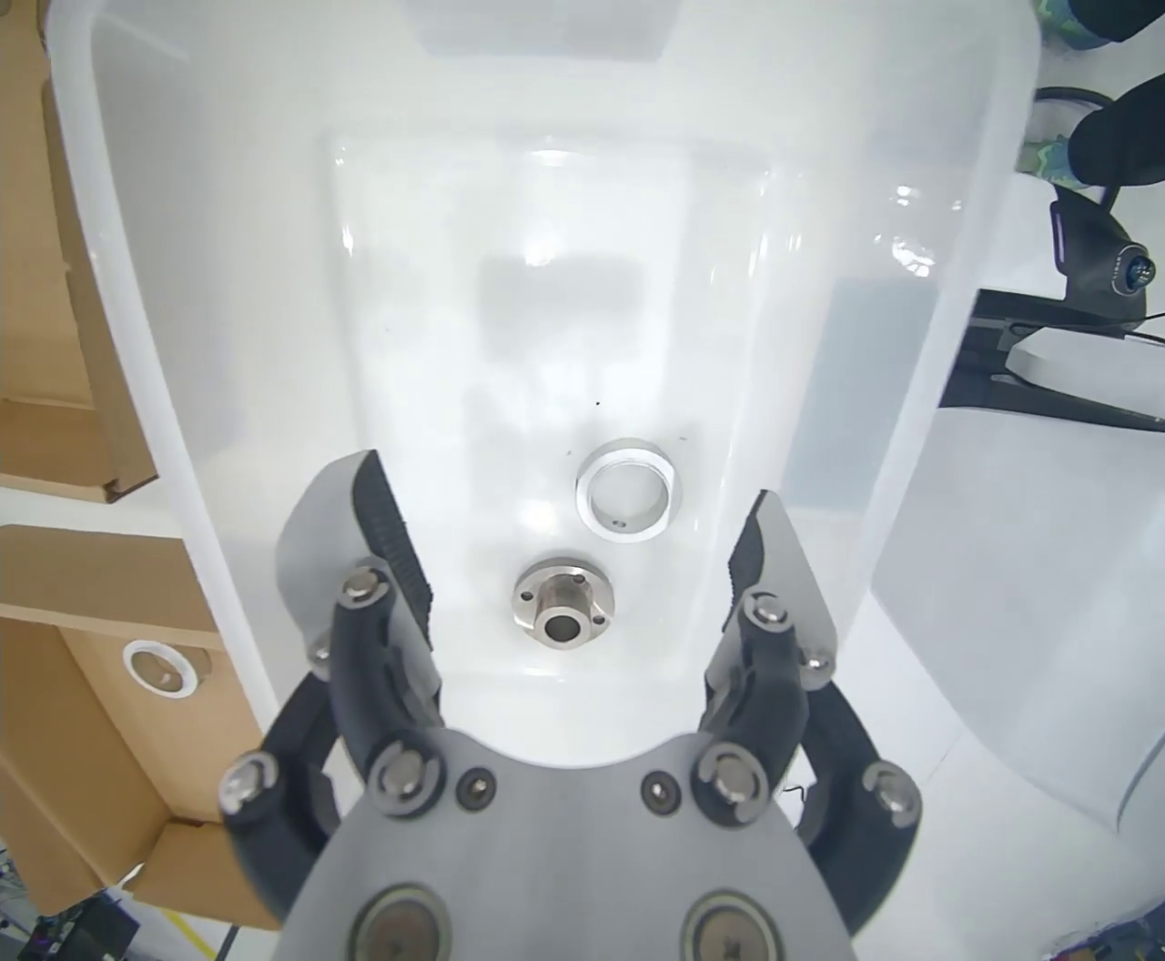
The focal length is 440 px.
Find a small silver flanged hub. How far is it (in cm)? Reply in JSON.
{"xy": [564, 601], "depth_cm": 21.8}
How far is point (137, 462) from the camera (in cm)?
15.3
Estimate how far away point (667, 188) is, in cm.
16.4
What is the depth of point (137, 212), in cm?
16.5
